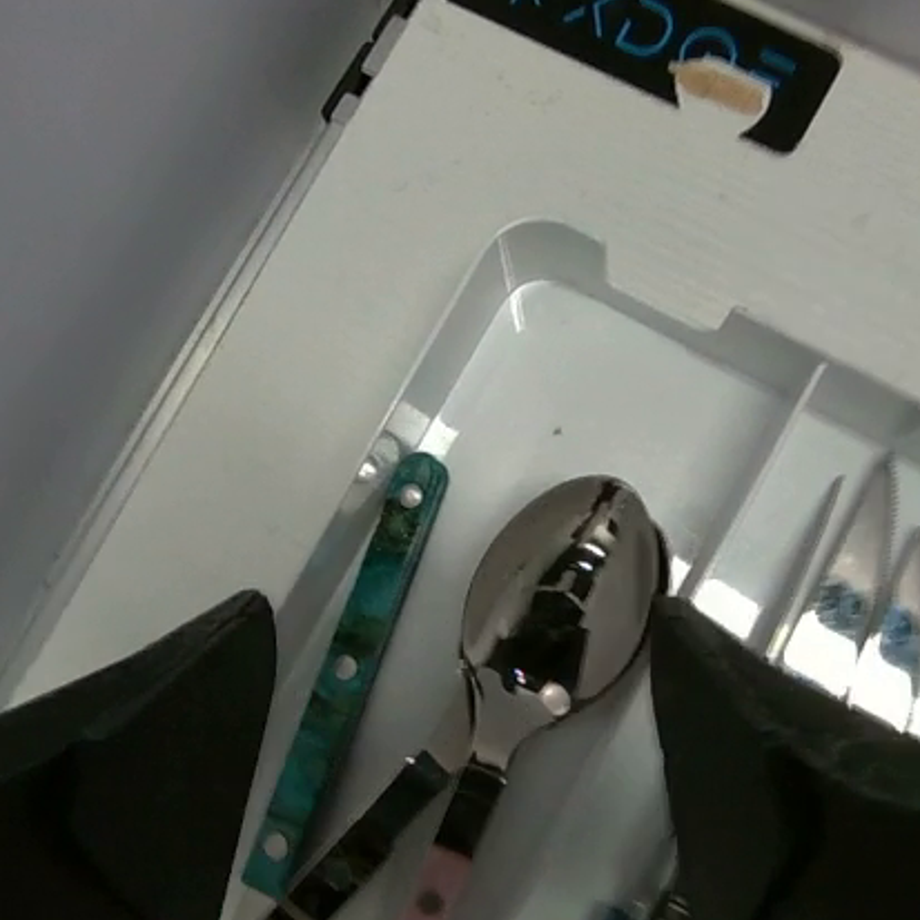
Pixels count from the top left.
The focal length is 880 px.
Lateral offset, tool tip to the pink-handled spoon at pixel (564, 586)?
right 2.2 cm
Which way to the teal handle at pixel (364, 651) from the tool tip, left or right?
left
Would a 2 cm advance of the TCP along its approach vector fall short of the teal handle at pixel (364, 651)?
yes
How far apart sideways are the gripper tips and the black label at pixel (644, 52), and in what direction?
right 4.7 cm
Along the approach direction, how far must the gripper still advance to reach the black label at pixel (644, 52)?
17.1 cm
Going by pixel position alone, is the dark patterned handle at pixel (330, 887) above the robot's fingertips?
no
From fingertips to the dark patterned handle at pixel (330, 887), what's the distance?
9.6 cm
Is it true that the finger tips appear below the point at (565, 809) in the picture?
no
